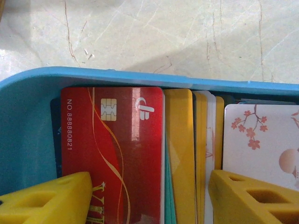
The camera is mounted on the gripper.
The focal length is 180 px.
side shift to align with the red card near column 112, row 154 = 1.8 cm left
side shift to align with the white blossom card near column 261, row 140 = 5.4 cm right
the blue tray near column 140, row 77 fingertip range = 5.4 cm
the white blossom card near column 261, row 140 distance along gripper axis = 0.6 cm
